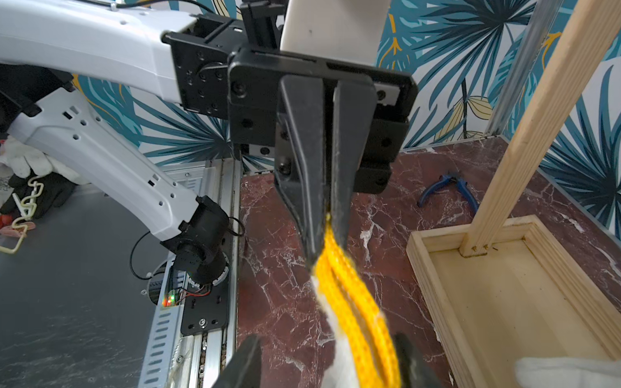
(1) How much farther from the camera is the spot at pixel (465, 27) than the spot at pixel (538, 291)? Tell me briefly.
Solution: Around 0.157 m, I think.
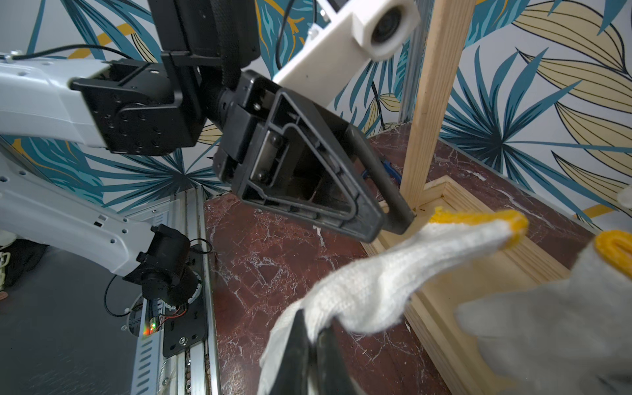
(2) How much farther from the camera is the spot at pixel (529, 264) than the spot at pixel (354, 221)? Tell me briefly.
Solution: Around 0.254 m, I think.
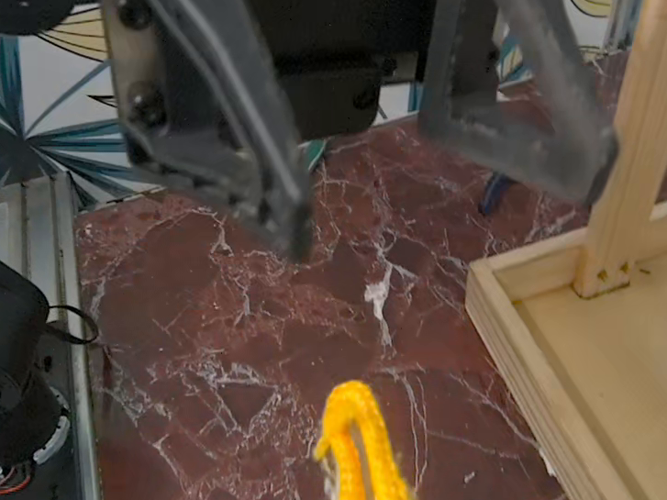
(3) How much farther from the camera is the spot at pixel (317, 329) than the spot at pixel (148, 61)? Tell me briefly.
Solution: Around 0.389 m, I think.
